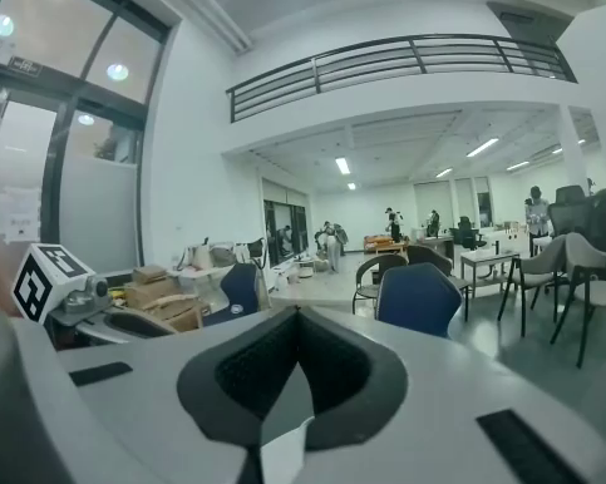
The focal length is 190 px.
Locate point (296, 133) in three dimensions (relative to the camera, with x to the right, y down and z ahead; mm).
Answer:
(-90, -1657, 2599)

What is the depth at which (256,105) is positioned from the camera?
2737mm

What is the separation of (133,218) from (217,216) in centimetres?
129.8

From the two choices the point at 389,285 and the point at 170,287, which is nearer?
the point at 389,285

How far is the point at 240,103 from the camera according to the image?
284.2 cm

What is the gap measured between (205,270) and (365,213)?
6137 millimetres

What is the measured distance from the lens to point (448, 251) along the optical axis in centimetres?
442.1

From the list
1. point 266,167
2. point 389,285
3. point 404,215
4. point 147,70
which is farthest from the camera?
point 404,215

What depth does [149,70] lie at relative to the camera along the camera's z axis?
1709mm

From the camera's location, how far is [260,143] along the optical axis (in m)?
2.79

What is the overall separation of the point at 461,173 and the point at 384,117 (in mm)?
5675

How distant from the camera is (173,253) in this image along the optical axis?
2.23 meters

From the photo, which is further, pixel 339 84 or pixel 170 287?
pixel 339 84

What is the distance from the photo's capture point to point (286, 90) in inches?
101.34

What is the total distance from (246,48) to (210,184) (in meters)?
3.32

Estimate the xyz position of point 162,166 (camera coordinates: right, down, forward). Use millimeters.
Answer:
(-1832, -921, 1971)

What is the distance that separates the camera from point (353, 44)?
210.5 cm

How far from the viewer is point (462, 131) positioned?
9.341ft

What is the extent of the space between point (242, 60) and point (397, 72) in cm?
321.3

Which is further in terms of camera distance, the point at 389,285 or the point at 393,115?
the point at 393,115

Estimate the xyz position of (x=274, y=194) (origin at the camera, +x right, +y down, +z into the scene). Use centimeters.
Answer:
(-82.7, -133.5, 525.3)

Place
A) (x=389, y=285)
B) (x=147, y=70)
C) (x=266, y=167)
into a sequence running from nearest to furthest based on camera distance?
(x=389, y=285) → (x=147, y=70) → (x=266, y=167)

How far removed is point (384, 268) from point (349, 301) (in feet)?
4.65
